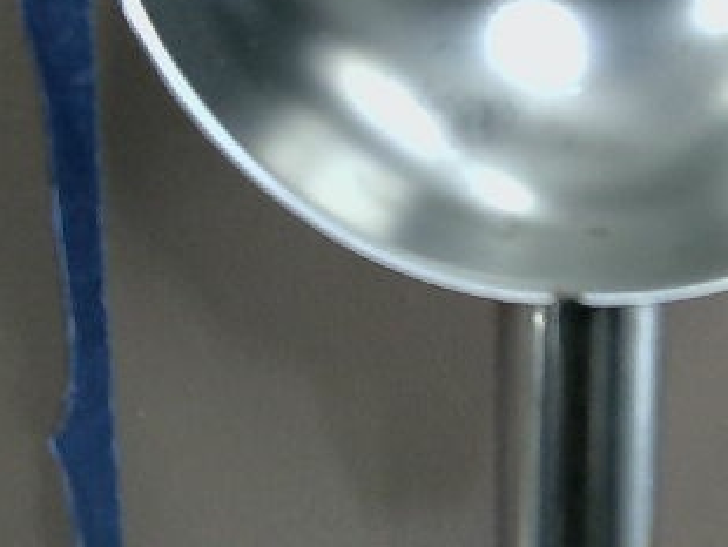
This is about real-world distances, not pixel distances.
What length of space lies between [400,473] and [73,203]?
6.7 cm

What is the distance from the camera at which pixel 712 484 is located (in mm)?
187

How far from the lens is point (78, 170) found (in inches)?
6.35

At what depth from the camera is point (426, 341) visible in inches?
6.86

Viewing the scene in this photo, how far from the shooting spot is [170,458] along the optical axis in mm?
177

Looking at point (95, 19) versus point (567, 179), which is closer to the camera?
point (567, 179)

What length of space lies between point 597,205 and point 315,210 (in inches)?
1.27

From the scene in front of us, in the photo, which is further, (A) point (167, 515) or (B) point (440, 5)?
(A) point (167, 515)

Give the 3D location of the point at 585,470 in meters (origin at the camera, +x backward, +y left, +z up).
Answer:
(-0.112, -0.023, -0.020)

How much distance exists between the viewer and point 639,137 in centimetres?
12.4

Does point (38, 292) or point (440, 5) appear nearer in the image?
point (440, 5)

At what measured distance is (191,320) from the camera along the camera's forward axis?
0.557ft

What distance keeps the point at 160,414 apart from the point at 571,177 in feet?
0.269

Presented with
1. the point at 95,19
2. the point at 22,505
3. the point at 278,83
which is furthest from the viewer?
the point at 22,505

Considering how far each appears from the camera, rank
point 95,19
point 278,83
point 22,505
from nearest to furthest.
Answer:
point 278,83
point 95,19
point 22,505

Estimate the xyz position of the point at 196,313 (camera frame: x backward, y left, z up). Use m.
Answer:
(-0.170, 0.025, -0.006)

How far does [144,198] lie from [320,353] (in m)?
0.036

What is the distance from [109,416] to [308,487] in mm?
33

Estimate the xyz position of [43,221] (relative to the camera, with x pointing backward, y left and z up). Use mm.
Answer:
(-163, 46, 8)

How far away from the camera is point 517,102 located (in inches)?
4.94

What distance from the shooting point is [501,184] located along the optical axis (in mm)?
122

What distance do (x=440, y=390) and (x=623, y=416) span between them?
0.221 ft

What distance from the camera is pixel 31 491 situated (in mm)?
177
